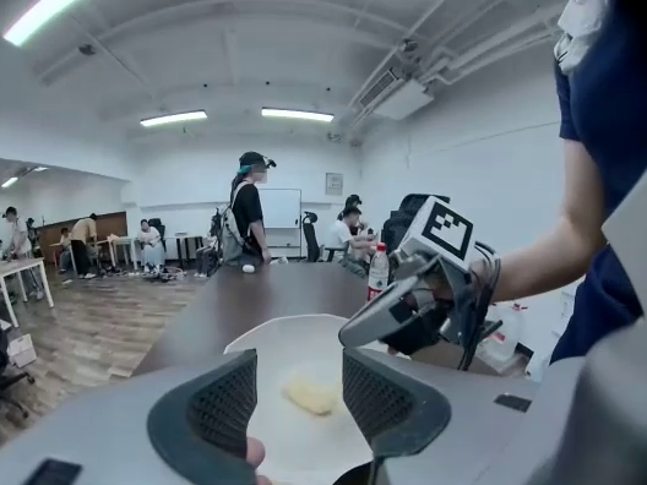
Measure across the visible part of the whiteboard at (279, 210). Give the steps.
True size ≈ 102.7 cm
Endpoints: (279, 189), (279, 228)
Apparent size = 228 - 189 = 39 px
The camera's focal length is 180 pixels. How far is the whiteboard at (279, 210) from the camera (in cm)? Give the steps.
Distance from the camera = focal length * true size / apparent size = 180 * 102.7 / 39 = 474.0 cm
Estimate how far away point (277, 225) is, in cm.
475.3
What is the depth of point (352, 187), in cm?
493.4
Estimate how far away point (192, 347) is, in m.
0.425
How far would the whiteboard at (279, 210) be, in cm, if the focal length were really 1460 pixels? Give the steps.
Distance from the camera = focal length * true size / apparent size = 1460 * 102.7 / 39 = 3844.7 cm
